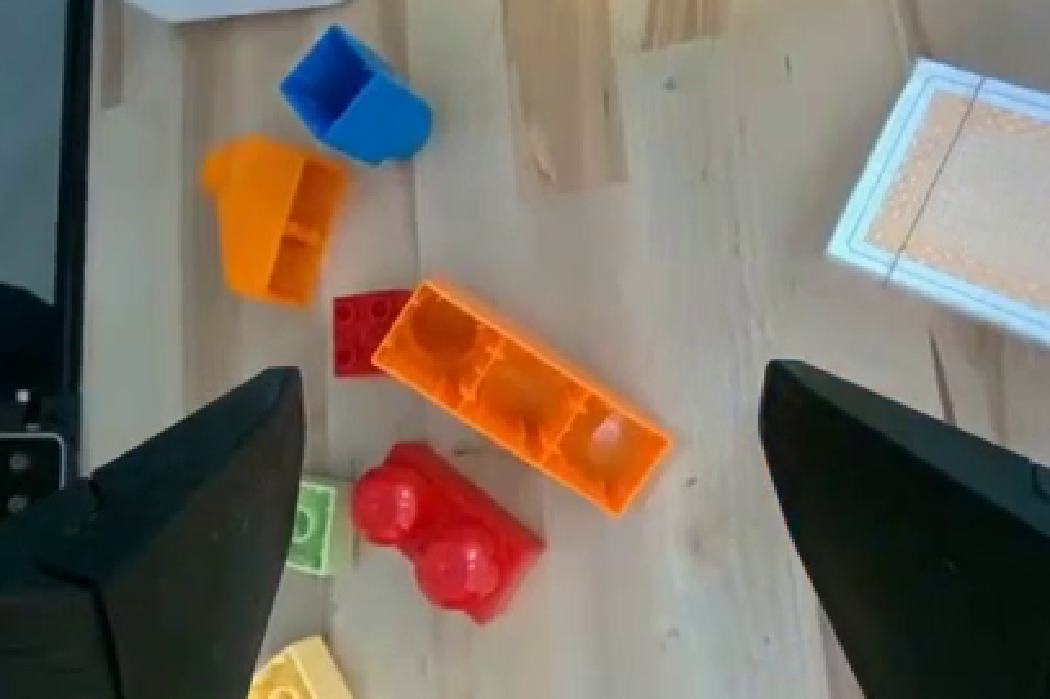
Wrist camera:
**I'm curious how wide the long orange block located at (525, 395) is.
A) 0.6 inches
B) 0.3 inches
C) 0.1 inches
D) 1.4 inches**
D

**Before I go further, how long is the long orange block located at (525, 395)?
A) 3.8 inches
B) 16.7 inches
C) 7.9 inches
D) 35.2 inches**
A

**Between the long orange block located at (525, 395) and the red block located at (445, 527), what's the distance?
A) 0.9 inches
B) 2.0 inches
C) 1.3 inches
D) 3.1 inches**
B

